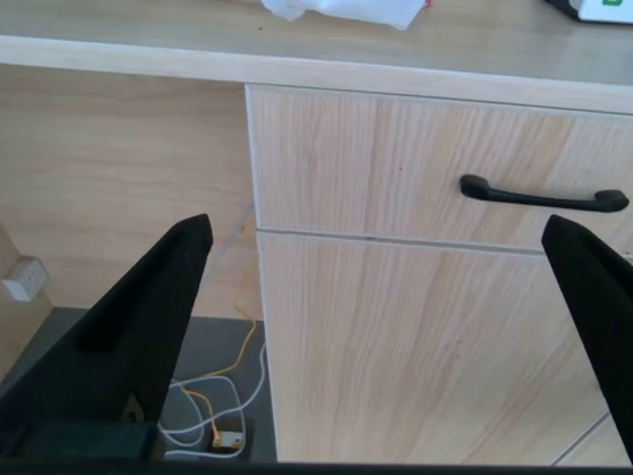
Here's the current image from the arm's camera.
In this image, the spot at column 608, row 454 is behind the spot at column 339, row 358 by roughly 126 millimeters.
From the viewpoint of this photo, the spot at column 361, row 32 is 307 millimeters away.
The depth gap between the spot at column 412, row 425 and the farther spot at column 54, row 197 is 441 millimeters.
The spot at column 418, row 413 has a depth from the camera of 565 millimeters.
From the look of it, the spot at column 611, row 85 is 260 millimeters from the camera.
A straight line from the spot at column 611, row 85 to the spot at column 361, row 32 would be 162 millimeters long.
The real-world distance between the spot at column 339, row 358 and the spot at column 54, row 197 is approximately 843 millimeters.
